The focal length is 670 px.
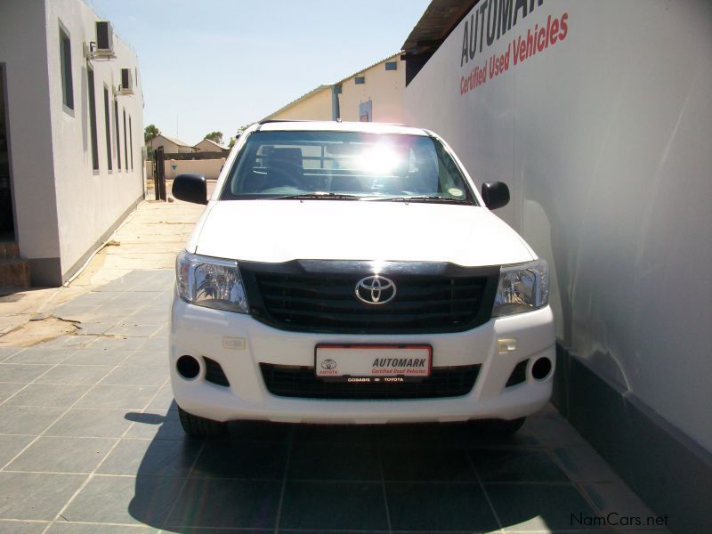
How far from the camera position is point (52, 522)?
2.80 m

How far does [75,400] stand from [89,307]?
9.77ft

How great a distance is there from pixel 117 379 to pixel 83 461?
4.43 ft

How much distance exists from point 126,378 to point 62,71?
584cm

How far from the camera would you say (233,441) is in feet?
12.1

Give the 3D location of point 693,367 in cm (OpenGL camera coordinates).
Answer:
(137, -41, -271)

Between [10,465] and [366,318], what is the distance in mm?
1962

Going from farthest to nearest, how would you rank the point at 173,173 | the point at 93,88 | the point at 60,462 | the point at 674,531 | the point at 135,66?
the point at 173,173, the point at 135,66, the point at 93,88, the point at 60,462, the point at 674,531

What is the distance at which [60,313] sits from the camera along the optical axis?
670 cm

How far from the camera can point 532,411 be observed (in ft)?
10.4

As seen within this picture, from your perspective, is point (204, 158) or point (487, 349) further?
point (204, 158)

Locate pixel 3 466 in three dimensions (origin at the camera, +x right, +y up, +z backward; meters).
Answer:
(-1.74, -0.99, -3.30)

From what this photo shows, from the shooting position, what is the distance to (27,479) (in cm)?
317

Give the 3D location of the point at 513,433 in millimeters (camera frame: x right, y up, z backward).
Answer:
(897, -953, -3811)

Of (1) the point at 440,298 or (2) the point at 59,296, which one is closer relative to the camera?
(1) the point at 440,298

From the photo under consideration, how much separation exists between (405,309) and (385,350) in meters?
0.20

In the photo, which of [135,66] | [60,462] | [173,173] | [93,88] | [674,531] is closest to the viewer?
[674,531]

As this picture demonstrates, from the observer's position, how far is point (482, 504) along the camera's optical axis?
303 centimetres

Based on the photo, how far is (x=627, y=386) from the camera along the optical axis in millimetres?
3316

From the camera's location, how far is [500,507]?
3.00m

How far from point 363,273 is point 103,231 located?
9490 millimetres

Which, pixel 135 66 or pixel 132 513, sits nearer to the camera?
pixel 132 513

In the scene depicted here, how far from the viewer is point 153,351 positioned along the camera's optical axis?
5.43 m
